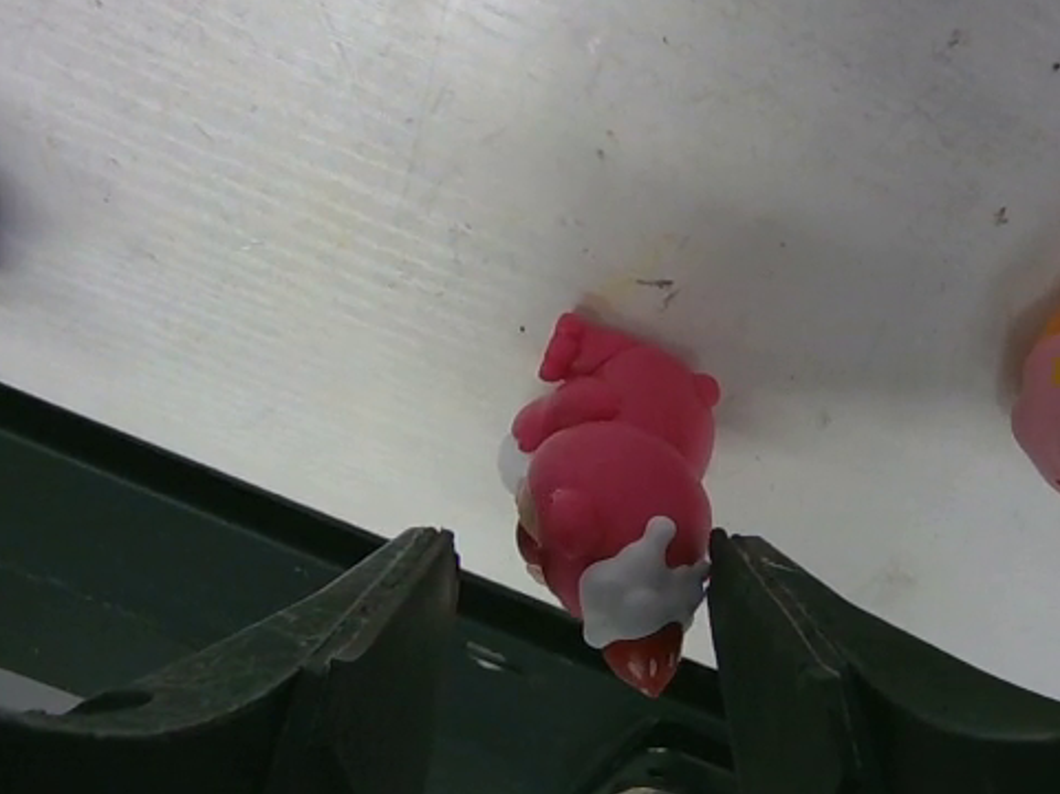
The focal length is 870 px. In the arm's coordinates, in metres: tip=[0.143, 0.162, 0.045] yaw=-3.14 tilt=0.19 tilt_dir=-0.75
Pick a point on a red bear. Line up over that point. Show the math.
Red bear: at (611, 466)
Where the gripper would land: (567, 494)
Offset right in the picture ≈ 0.007 m
Offset up in the picture ≈ 0.009 m
Picture right, in the arm's axes = (cos(yaw), sin(yaw)) = (cos(-3.14), sin(-3.14)) = (-1.000, -0.002)
Picture up, in the arm's axes = (-sin(yaw), cos(yaw)) = (0.002, -1.000)
Move = offset right × picture right + offset up × picture up = 0.007 × (-1.000, -0.002) + 0.009 × (0.002, -1.000) = (-0.007, -0.009) m
Target = tip + move = (0.143, 0.162) + (-0.007, -0.009) = (0.136, 0.153) m
Distance to move = √((-0.007)² + (-0.009)²) = 0.011 m
Lined up before the move (within 0.02 m)? 0.011 < 0.02, so yes
